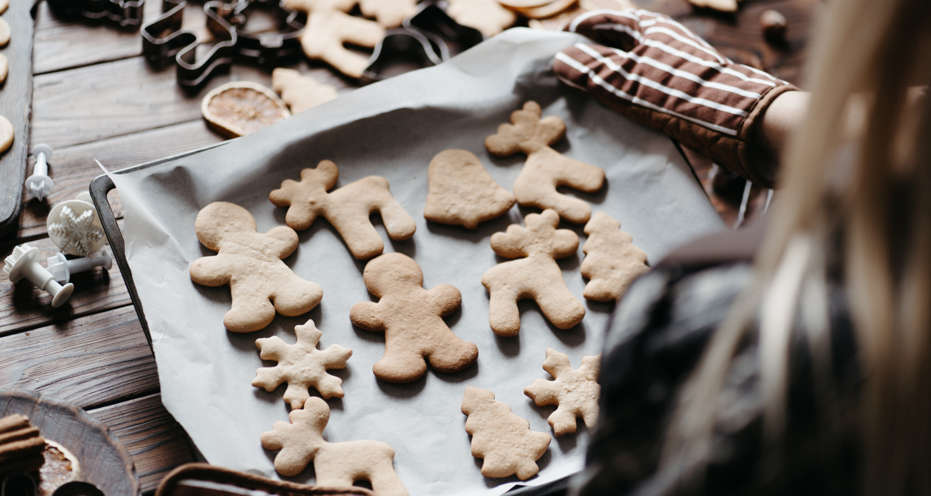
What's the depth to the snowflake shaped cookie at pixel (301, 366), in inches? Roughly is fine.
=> 20 in
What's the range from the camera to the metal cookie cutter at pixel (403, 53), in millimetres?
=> 699 mm
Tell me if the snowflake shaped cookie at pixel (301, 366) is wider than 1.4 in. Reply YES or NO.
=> YES
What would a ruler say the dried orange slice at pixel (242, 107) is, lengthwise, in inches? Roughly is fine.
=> 3 in
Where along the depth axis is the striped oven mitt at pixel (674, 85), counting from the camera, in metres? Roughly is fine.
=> 0.59 m
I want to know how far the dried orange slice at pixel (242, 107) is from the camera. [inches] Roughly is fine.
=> 25 in
